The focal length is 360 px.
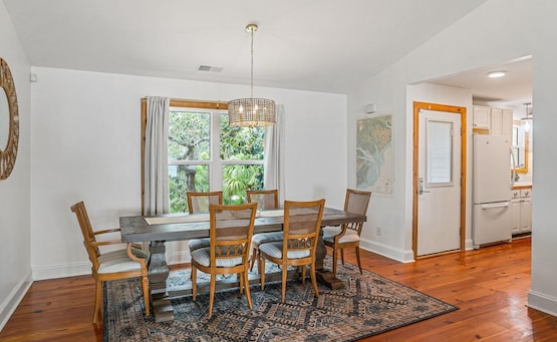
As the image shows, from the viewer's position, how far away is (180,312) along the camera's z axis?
119 inches

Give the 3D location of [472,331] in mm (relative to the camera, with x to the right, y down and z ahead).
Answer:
(1481, 1230, 2703)

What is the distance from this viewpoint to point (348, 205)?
4.25 metres

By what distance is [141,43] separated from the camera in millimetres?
3714

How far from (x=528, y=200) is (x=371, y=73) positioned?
11.5 ft

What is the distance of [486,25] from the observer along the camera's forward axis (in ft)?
11.9

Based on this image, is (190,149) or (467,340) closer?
(467,340)

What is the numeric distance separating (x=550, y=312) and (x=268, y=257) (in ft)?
8.10

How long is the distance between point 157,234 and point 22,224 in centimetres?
173

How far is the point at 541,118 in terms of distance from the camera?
3123mm

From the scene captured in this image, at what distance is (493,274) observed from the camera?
13.4ft

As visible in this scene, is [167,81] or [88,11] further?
[167,81]

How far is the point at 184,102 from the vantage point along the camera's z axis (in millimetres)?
4607

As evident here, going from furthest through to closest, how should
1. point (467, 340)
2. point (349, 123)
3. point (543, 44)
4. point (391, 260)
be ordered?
point (349, 123), point (391, 260), point (543, 44), point (467, 340)

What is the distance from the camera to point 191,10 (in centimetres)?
327

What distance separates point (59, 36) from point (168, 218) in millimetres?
2047

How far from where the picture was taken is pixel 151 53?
3.92 meters

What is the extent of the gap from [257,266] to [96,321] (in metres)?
1.88

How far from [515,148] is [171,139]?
19.9ft

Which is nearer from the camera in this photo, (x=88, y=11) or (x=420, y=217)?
(x=88, y=11)

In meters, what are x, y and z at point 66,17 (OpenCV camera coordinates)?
(-1.89, -1.37, 3.19)

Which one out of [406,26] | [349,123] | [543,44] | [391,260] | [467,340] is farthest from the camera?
[349,123]

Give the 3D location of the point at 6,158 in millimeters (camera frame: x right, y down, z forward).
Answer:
(-2199, -96, 2847)
